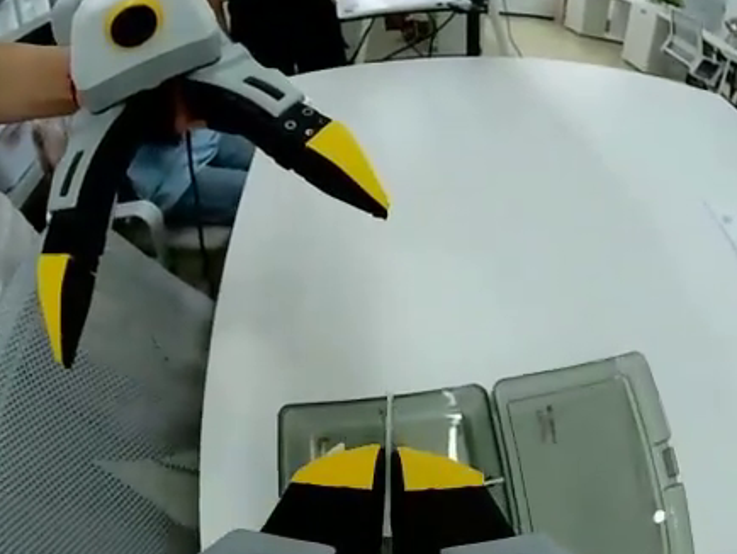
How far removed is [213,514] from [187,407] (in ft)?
0.30

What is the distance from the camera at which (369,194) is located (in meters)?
0.15

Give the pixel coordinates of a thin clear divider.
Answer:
[388,420]

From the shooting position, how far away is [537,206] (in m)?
0.32

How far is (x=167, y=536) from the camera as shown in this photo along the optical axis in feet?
0.58

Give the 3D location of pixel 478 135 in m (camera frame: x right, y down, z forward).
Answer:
(0.133, -0.176, 0.404)

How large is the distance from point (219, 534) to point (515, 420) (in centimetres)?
20.3

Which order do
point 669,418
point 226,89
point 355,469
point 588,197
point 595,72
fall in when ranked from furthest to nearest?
point 595,72, point 588,197, point 669,418, point 226,89, point 355,469

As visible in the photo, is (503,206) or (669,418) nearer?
(669,418)

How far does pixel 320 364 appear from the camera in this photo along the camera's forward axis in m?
0.25

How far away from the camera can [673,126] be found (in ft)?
1.36

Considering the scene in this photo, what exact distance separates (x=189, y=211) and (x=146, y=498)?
79.8 centimetres

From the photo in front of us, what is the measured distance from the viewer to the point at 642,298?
9.48 inches

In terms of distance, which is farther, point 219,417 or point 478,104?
point 478,104

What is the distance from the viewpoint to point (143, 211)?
2.335 ft

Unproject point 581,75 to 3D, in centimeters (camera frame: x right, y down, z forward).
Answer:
(40.7, -39.9, 52.9)

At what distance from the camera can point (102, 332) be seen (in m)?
0.20

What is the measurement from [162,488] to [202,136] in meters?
0.95
